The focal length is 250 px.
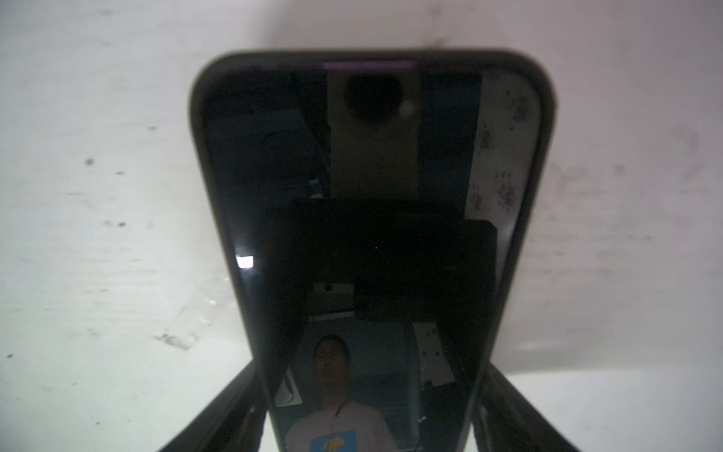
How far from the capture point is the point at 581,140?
6.4 cm

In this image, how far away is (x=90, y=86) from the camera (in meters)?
0.069

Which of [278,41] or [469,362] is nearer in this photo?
[278,41]

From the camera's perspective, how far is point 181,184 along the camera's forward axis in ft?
0.254

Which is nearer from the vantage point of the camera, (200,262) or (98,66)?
(98,66)

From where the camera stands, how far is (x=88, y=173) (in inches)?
3.09

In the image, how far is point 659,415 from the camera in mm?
97

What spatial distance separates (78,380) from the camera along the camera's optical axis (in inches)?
4.72

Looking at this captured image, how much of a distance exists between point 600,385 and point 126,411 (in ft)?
0.692

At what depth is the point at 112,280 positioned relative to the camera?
0.094m

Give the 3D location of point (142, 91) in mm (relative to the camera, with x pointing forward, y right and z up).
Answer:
(68, -60, 33)

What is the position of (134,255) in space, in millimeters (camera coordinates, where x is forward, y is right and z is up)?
(89, -82, -11)

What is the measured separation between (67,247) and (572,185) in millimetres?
164

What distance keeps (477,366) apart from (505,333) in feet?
0.051

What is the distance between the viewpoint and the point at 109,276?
0.307 feet

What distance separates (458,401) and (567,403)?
0.048 metres
